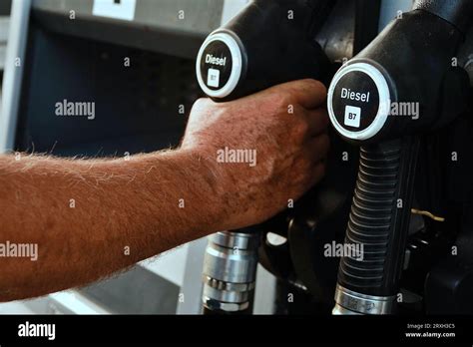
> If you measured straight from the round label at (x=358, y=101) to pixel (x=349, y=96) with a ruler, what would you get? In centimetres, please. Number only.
0.9
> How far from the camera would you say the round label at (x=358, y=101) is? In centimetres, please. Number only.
90.2
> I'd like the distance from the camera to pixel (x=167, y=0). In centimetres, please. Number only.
122.0
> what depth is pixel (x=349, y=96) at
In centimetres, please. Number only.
90.7
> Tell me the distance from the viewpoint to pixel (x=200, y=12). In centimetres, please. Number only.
119.1
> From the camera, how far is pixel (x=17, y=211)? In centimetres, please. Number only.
95.6
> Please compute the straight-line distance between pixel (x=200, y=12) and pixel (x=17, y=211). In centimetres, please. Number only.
33.9
